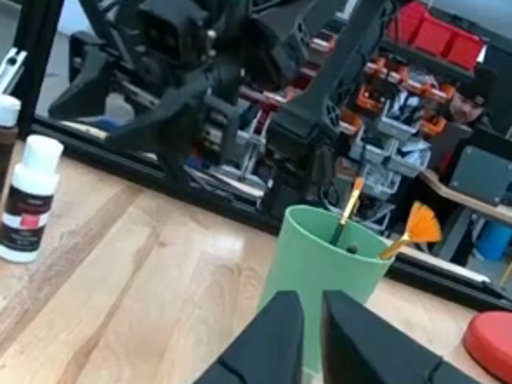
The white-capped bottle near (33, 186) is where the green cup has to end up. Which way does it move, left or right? Left.
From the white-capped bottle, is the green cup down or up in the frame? Down.
